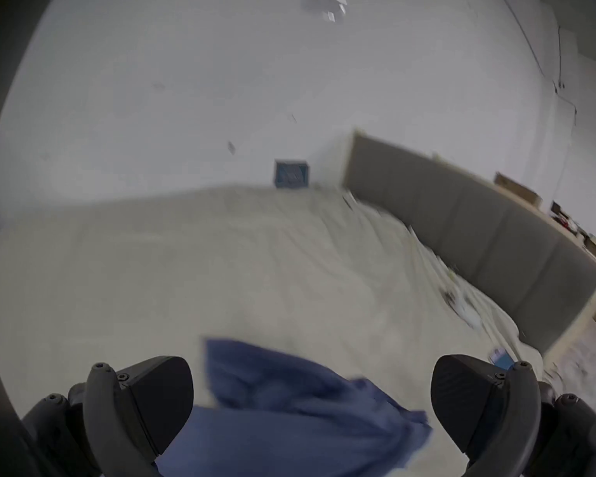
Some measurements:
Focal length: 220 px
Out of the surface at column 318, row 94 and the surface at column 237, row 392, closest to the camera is the surface at column 237, row 392.
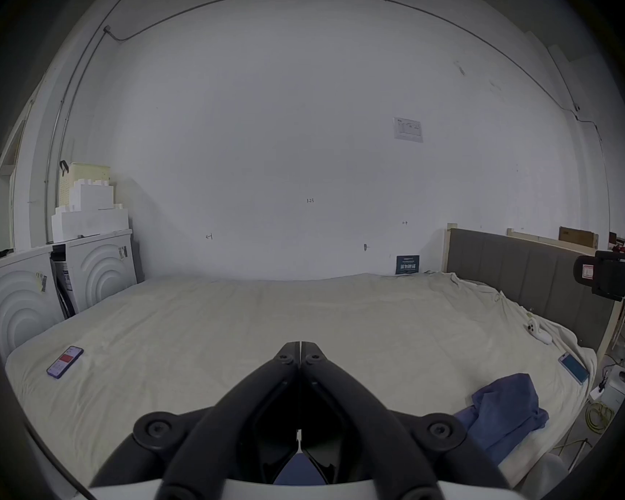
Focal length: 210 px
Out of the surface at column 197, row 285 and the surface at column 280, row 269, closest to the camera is the surface at column 197, row 285.
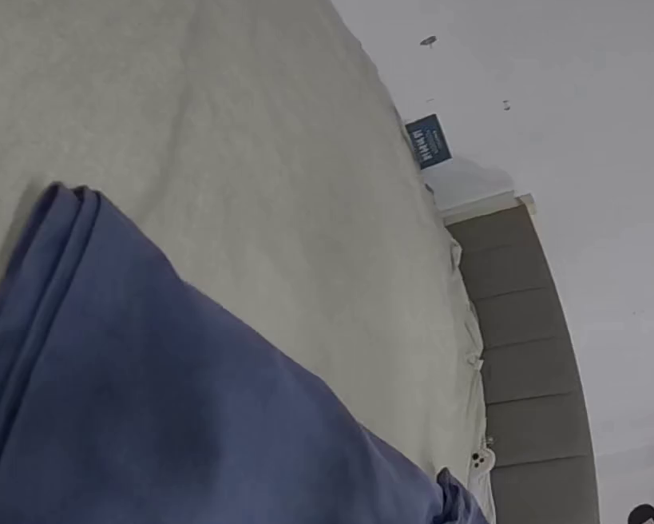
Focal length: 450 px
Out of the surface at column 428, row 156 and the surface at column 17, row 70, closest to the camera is the surface at column 17, row 70.
